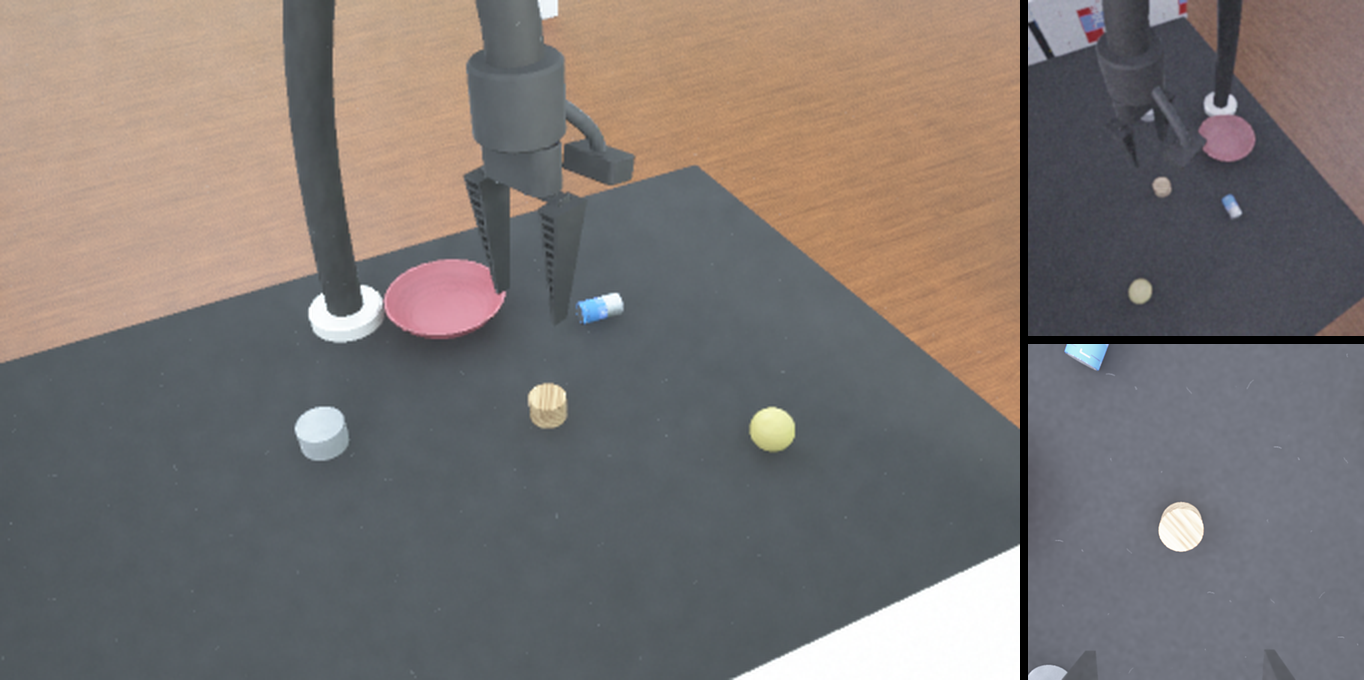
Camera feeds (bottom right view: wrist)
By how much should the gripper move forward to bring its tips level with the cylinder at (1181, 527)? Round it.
0.13 meters

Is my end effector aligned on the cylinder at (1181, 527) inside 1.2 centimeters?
No

